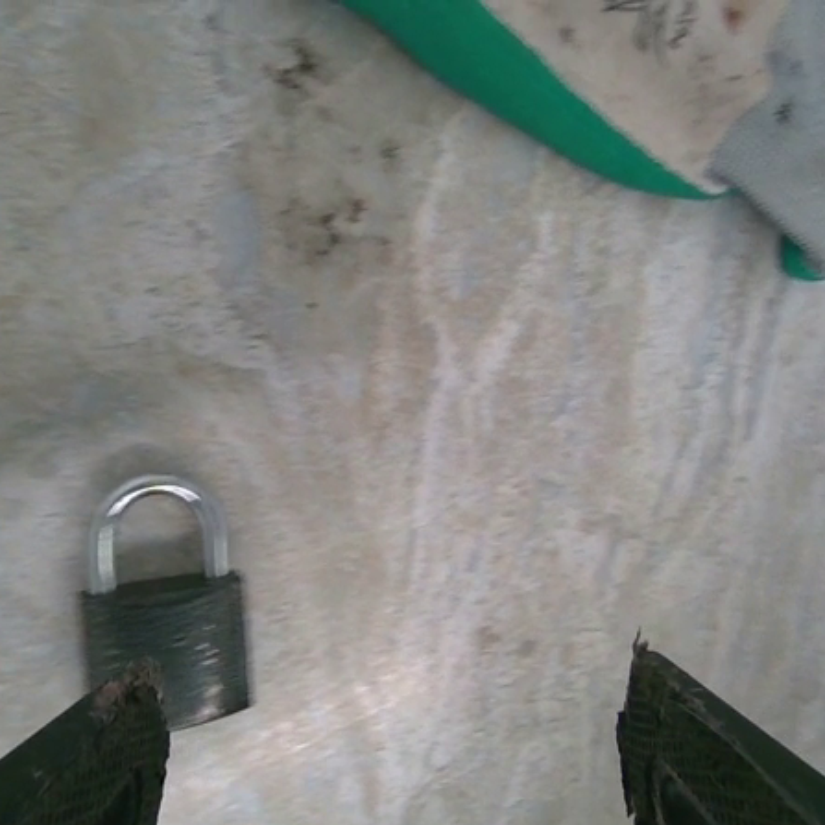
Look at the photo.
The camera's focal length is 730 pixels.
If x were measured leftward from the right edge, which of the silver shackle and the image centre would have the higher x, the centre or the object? the object
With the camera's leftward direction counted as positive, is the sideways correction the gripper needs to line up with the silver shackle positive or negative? positive
